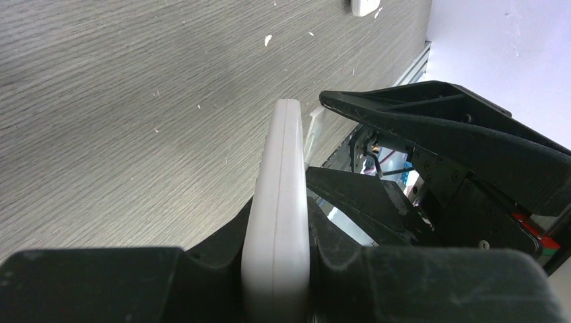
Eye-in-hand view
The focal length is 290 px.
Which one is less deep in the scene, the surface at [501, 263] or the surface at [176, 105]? surface at [501, 263]
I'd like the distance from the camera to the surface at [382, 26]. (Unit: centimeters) 42.1
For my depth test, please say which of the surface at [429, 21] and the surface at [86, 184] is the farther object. surface at [429, 21]
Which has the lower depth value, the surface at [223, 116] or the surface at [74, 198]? surface at [74, 198]
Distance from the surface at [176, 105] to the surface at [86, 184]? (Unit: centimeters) 6.8
